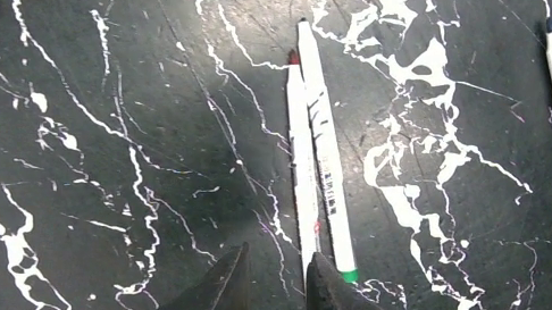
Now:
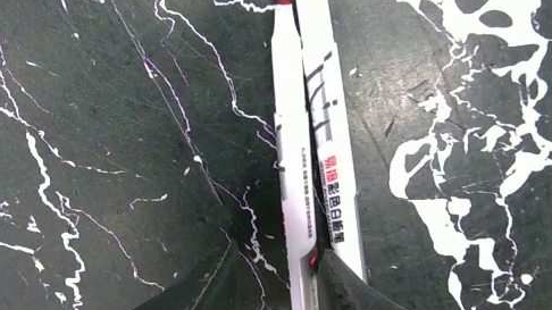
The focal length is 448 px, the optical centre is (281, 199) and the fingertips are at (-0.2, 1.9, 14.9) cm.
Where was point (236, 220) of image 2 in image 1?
[264, 204]
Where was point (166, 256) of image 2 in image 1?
[216, 231]
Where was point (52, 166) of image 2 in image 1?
[144, 169]
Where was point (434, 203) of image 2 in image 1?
[395, 189]
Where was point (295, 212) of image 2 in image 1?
[304, 194]
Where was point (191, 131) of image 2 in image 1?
[236, 143]
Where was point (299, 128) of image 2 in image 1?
[305, 138]
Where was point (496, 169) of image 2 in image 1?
[434, 165]
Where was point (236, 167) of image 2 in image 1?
[264, 166]
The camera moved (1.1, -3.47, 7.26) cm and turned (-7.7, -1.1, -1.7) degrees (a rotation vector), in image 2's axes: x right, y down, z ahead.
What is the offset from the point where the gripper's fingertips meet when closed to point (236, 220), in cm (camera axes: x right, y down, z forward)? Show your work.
Same point in image 1: (264, 204)
Lens distortion: small
Without the rotation = (264, 204) rotated by (7.7, 1.1, 1.7) degrees = (273, 143)
Disparity in y = 143 - 220 = -77 px
Pixels from centre = 143 - 199 = -56 px
Depth = (focal length * move down - pixels from centre * move ahead) / disparity = (448 * (-3.47) - (-56) * 7.26) / (-77) = (-1554.56 - (-406.56)) / (-77) = -1148 / (-77) = 14.9 cm
Right of the camera = (x - centre x) * depth / focal length = (236 - 281) * 14.9 / 448 = -1.5 cm
Down from the camera = (y - centre y) * depth / focal length = (220 - 199) * 14.9 / 448 = 0.7 cm
From the fingertips = (right, down, depth) - fingertips = (-1.5, 0.7, 14.9) - (-0.2, 1.9, 14.9) = (-1.3, -1.2, 0.0) cm
Between the fingers? maybe
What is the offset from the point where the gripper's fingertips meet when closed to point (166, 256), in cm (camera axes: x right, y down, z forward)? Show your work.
Same point in image 1: (216, 231)
Lens distortion: small
Without the rotation = (216, 231) rotated by (7.7, 1.1, 1.7) degrees = (225, 169)
Disparity in y = 169 - 256 = -87 px
Pixels from centre = 169 - 199 = -30 px
Depth = (focal length * move down - pixels from centre * move ahead) / disparity = (448 * (-3.47) - (-30) * 7.26) / (-87) = (-1554.56 - (-217.8)) / (-87) = -1336.76 / (-87) = 15.4 cm
Right of the camera = (x - centre x) * depth / focal length = (166 - 281) * 15.4 / 448 = -4.0 cm
Down from the camera = (y - centre y) * depth / focal length = (256 - 199) * 15.4 / 448 = 2.0 cm
From the fingertips = (right, down, depth) - fingertips = (-4.0, 2.0, 15.4) - (-0.2, 1.9, 14.9) = (-3.8, 0.1, 0.5) cm
Between the fingers? maybe
